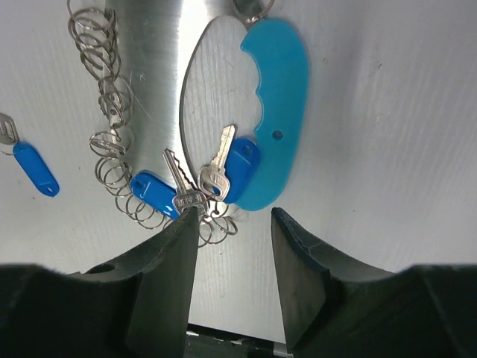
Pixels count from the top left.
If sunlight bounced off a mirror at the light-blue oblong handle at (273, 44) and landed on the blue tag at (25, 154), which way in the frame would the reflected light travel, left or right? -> left
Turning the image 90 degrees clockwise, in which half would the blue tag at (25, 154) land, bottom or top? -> top
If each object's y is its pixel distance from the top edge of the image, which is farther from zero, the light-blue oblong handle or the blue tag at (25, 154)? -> the blue tag
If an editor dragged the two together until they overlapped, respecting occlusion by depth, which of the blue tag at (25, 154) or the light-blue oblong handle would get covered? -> the blue tag
